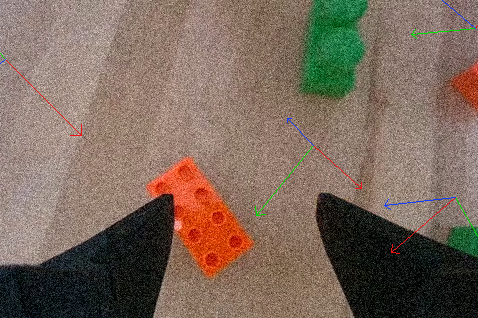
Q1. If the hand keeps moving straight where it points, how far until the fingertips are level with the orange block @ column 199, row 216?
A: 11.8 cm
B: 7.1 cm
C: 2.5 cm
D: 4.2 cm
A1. D

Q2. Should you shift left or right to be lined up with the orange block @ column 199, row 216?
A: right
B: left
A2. B

